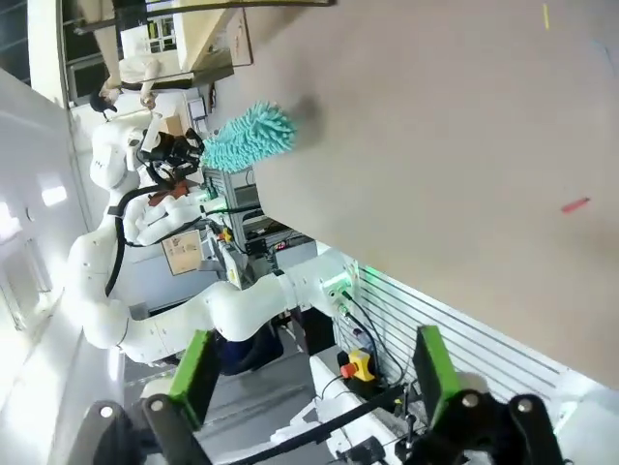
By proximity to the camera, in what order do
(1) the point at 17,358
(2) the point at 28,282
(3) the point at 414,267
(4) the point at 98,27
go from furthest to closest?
1. (2) the point at 28,282
2. (1) the point at 17,358
3. (3) the point at 414,267
4. (4) the point at 98,27

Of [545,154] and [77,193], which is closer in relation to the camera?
[545,154]

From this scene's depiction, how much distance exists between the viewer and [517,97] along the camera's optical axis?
0.851 feet

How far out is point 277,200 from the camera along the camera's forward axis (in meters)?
0.94

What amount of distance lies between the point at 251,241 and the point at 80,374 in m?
2.68

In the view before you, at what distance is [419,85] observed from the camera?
366 mm

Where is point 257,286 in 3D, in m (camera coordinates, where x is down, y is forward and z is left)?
(0.125, 0.899, 0.136)

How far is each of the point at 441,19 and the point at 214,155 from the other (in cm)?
56.5

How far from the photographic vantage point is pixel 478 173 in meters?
0.34

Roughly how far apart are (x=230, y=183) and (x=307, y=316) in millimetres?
1067

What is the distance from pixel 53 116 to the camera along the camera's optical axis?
4.89 metres

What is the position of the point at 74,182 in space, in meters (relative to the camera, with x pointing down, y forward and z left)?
(-1.051, 5.516, 4.452)

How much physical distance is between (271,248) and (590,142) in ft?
8.14

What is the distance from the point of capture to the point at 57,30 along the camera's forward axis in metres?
4.66

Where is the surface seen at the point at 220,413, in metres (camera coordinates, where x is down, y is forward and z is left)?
(2.331, 4.155, 1.199)

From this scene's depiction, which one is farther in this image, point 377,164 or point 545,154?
point 377,164

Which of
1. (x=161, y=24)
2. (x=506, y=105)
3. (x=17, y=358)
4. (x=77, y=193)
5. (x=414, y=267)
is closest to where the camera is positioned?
(x=506, y=105)

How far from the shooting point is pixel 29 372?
207.7 cm

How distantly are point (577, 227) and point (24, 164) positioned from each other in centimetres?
498.6

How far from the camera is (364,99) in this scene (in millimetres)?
469

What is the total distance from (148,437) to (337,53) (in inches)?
20.86

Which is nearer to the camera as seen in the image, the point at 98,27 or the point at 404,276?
the point at 98,27

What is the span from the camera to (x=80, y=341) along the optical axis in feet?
11.57
